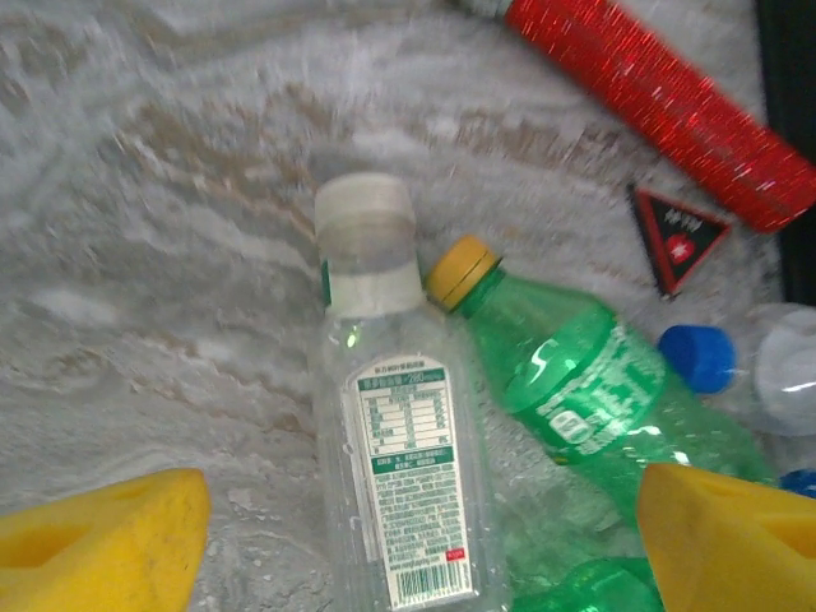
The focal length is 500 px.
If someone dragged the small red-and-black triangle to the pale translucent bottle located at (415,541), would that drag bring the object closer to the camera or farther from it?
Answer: closer
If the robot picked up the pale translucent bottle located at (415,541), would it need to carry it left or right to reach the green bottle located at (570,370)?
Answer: right
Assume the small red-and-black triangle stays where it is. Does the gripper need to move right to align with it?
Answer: Yes
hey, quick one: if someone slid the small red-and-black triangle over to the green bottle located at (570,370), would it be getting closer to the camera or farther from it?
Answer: closer
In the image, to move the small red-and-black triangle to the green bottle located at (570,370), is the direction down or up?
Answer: down
